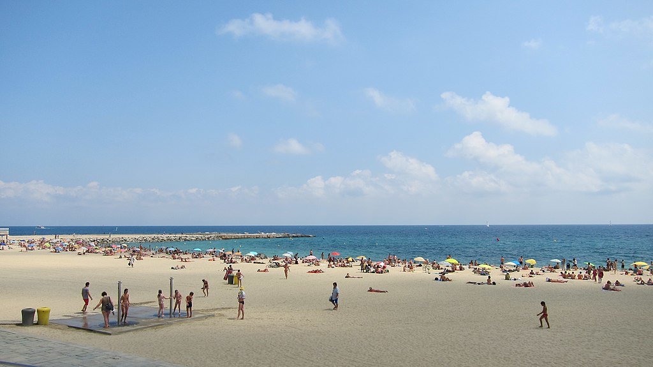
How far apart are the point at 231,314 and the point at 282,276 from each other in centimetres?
1468

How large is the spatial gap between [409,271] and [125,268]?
949 inches

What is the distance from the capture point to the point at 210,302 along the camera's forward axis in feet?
68.8

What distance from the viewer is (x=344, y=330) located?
15242mm

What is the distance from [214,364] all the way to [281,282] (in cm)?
1825

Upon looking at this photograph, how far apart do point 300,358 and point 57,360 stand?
18.8 feet

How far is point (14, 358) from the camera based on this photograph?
1021 centimetres

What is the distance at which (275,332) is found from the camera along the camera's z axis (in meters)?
14.7

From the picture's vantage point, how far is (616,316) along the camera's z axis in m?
18.0

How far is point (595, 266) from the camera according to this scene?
1912 inches

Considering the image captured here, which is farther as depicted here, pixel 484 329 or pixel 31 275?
pixel 31 275

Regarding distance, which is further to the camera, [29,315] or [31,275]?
[31,275]

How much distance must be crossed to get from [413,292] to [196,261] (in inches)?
1099

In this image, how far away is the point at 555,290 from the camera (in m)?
25.8

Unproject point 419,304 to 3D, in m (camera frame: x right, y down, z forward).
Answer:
(4.33, 5.66, 20.73)

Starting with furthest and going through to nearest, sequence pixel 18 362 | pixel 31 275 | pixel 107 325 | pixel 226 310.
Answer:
1. pixel 31 275
2. pixel 226 310
3. pixel 107 325
4. pixel 18 362

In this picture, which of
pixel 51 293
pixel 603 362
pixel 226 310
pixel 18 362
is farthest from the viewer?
pixel 51 293

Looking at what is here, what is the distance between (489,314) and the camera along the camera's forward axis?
18.5 meters

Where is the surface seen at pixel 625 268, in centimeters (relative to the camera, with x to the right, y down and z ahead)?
(3120, 886, 4638)

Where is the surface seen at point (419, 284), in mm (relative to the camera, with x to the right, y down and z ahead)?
(5980, 6494, 28625)

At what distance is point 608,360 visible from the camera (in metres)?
11.9

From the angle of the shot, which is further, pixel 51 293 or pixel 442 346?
pixel 51 293

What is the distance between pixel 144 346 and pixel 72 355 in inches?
78.6
